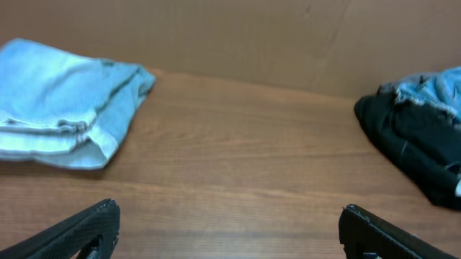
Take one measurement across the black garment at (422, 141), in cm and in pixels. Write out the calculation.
Physical size ~ 14.5 cm
Opposite edges: (398, 166), (447, 117)
Size in the image = sqrt((447 - 398)**2 + (166 - 117)**2) = 69 px
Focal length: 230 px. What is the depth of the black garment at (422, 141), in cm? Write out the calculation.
Distance = focal length * physical size / size in the image = 230 * 14.5 / 69 = 48.3 cm
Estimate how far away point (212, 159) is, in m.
0.409
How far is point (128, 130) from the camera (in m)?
0.416
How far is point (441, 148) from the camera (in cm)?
45.8
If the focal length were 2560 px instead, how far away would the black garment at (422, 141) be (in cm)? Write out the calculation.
Distance = focal length * physical size / size in the image = 2560 * 14.5 / 69 = 538.0 cm
